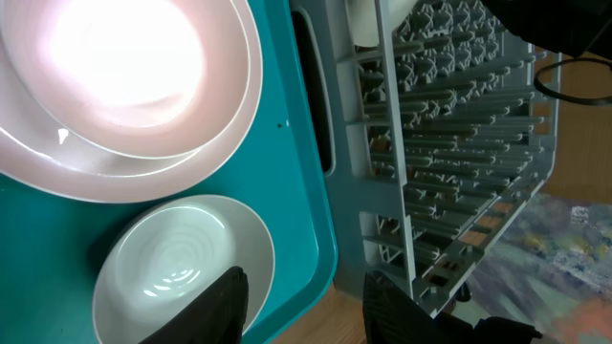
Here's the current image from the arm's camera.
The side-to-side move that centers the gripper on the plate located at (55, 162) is 0.139 meters to the left.
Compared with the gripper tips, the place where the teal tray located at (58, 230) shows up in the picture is higher.
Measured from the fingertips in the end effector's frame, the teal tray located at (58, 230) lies 0.153 meters to the left, 0.044 meters down and 0.084 meters forward.
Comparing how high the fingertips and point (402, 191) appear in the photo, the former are lower.
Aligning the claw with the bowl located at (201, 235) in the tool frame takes 0.083 meters to the left and 0.081 meters down.
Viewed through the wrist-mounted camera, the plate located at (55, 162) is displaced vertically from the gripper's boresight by 0.002 meters up.
